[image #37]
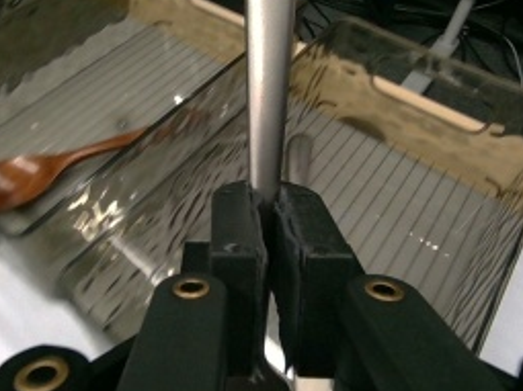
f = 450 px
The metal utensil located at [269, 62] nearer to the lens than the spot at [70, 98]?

Yes

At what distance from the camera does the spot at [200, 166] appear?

Approx. 0.288 m

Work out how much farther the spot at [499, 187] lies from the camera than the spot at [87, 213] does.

Approx. 0.107 m

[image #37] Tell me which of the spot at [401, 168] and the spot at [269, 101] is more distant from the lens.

The spot at [401, 168]

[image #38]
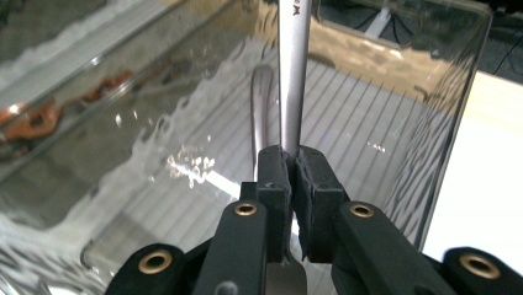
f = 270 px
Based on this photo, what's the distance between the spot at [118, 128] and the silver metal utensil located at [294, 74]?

Approx. 0.145 m

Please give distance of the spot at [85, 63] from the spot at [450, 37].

Approx. 0.318 m

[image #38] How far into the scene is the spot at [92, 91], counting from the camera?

Approx. 0.154 m

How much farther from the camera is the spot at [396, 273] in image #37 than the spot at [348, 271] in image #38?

0.225 m

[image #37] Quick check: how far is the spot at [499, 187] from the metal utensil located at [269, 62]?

Approx. 0.296 m

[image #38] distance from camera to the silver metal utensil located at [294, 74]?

Approx. 0.084 m

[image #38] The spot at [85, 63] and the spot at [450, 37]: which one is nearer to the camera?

The spot at [450, 37]

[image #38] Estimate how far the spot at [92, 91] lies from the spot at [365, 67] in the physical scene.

Approx. 0.217 m

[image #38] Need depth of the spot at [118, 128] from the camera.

Approx. 0.182 m

